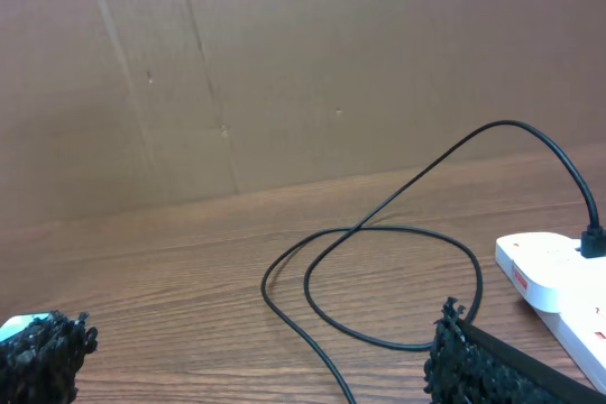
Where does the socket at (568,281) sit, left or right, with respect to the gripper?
Right

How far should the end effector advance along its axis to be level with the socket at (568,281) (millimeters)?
Around 138 millimeters

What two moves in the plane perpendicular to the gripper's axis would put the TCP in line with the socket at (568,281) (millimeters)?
Right: 216 millimeters; down: 87 millimeters

